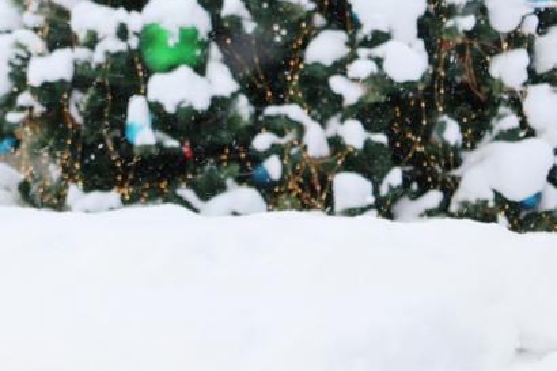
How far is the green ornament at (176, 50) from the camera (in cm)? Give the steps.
Edge pixels: (139, 46), (205, 46)
Real size ≈ 18.3 cm
Size in the image = 205 - 139 = 66 px
Focal length ≈ 3770 px
Depth = focal length · real size / size in the image = 3770 · 18.3 / 66 = 1045.3 cm
